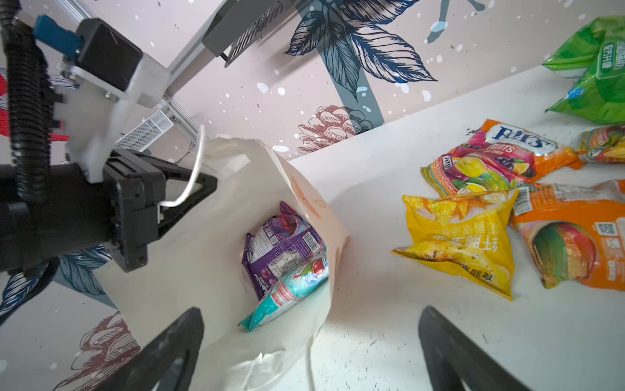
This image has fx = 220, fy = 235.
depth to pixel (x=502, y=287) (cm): 23.6
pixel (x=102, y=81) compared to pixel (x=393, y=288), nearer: pixel (x=102, y=81)
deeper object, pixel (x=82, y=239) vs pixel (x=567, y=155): pixel (x=567, y=155)
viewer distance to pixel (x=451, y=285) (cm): 27.5
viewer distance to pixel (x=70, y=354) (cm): 51.1
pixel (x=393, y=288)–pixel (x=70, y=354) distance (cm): 74.3
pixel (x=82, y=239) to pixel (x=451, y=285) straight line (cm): 36.3
